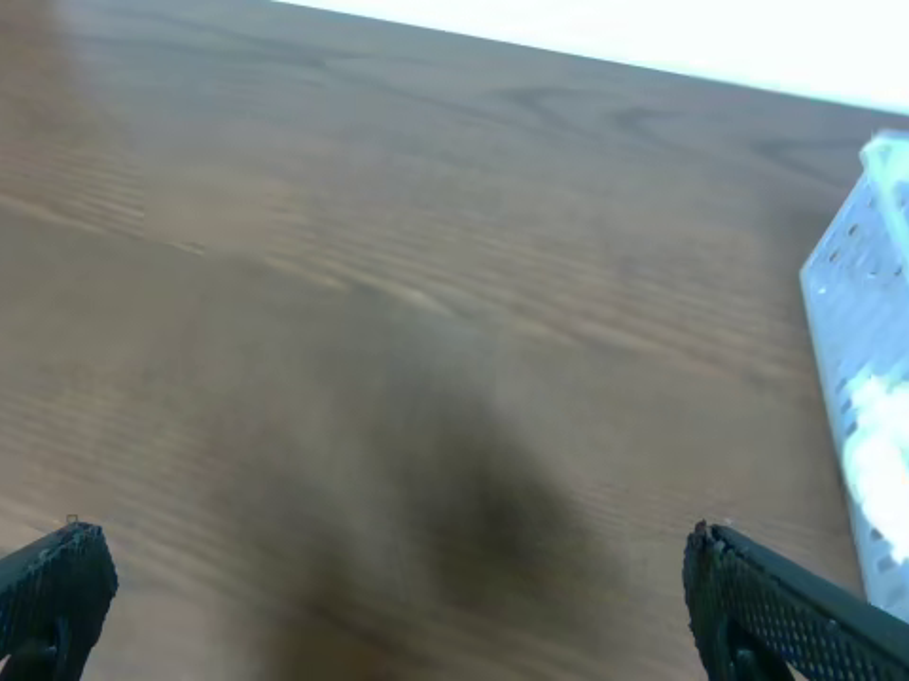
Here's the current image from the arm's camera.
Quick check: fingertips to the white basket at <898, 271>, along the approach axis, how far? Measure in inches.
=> The fingertips would draw even with the white basket at <898, 271> after a forward move of 7.7 in.
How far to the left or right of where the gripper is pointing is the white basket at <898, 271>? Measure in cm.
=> The lateral move that lines the hand up with the white basket at <898, 271> is 23.4 cm to the right.
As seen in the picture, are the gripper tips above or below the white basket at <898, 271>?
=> In the picture, the gripper tips are below the white basket at <898, 271>.
